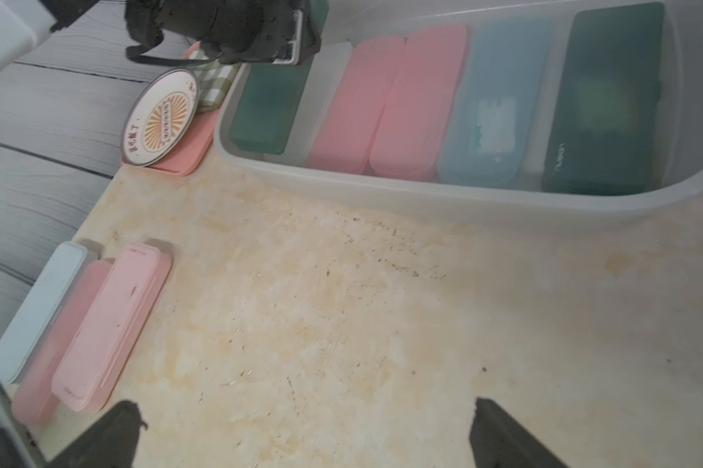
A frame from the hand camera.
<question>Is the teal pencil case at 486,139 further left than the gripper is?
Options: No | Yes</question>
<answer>No</answer>
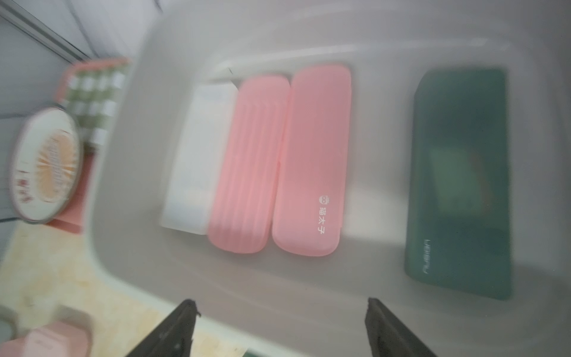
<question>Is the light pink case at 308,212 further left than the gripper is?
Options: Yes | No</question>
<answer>No</answer>
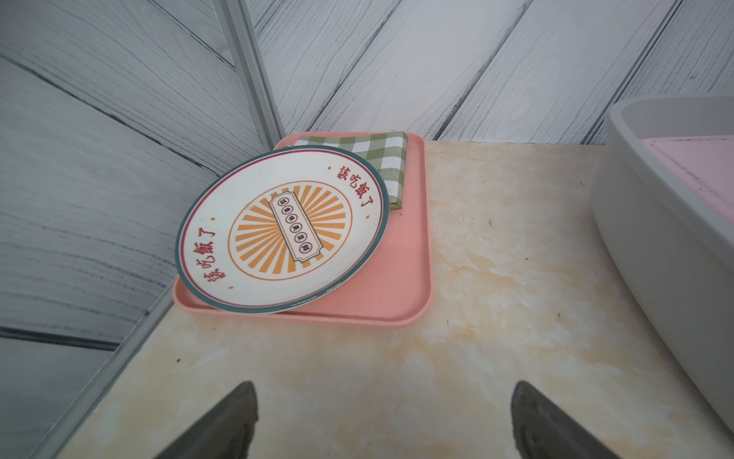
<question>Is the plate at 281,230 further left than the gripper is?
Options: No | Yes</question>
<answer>Yes</answer>
